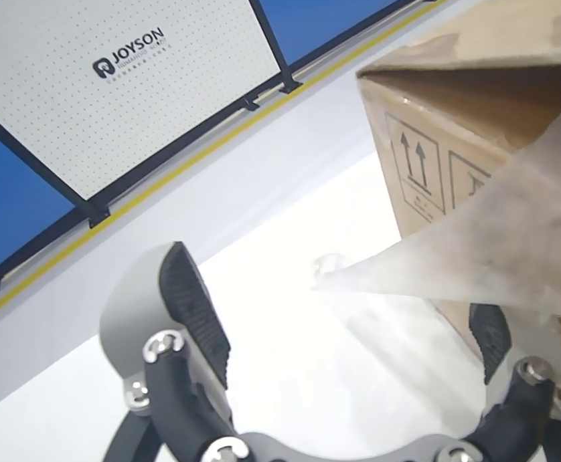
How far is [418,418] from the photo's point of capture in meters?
0.170

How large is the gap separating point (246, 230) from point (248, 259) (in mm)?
1104

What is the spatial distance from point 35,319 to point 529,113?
202.9 centimetres

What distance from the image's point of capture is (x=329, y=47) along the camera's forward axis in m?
2.226

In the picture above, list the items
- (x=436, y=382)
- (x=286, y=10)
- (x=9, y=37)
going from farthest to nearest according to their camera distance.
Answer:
(x=286, y=10) → (x=9, y=37) → (x=436, y=382)

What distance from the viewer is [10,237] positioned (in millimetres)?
1939

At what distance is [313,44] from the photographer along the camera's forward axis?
2181 millimetres

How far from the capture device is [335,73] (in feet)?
6.896

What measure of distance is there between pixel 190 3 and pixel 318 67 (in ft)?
2.867

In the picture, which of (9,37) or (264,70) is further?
(264,70)

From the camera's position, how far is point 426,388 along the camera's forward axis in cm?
17.9

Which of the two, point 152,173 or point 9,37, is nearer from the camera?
point 9,37

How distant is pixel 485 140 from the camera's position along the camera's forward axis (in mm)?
75

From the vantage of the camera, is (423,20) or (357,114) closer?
(357,114)

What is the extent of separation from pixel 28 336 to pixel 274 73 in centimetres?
195.0

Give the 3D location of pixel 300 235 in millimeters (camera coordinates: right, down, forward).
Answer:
(21, 4, 326)

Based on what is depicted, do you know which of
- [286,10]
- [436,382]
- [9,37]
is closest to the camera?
[436,382]

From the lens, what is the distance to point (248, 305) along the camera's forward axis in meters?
0.294

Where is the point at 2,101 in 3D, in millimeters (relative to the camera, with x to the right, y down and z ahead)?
(-1272, -592, 1662)

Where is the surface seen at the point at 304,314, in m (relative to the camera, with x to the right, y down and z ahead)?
(0.020, 0.069, 0.260)

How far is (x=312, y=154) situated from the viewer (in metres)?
1.596

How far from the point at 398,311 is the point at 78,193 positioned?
216.4 centimetres

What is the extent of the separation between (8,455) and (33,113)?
6.156 feet
